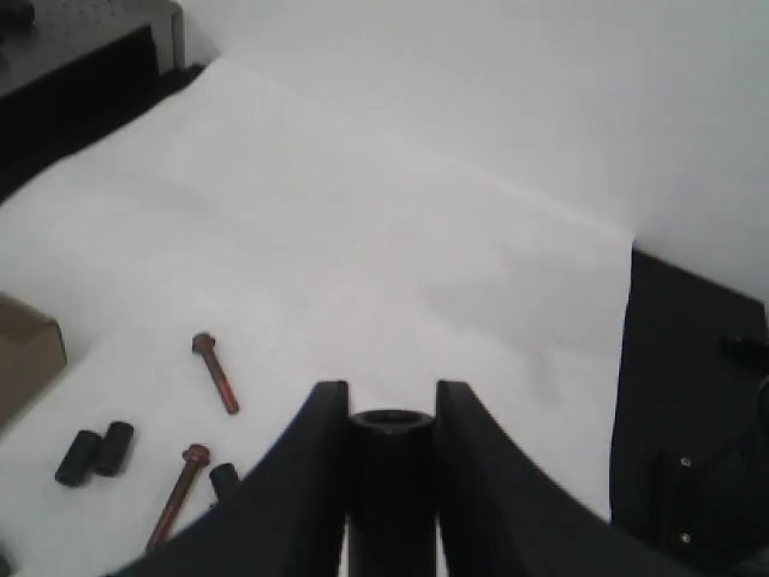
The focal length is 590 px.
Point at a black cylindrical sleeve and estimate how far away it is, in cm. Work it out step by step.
Location: (392, 482)
Edges: (350, 493), (435, 493)
Size in the image = 435 − 350 = 85 px
Actual size ≈ 1.6 cm
Distance from the camera = focal length × actual size / size in the image = 590 × 1.6 / 85 = 11.1 cm
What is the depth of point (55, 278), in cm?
51.7
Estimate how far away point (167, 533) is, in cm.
39.2
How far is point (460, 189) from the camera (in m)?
0.74
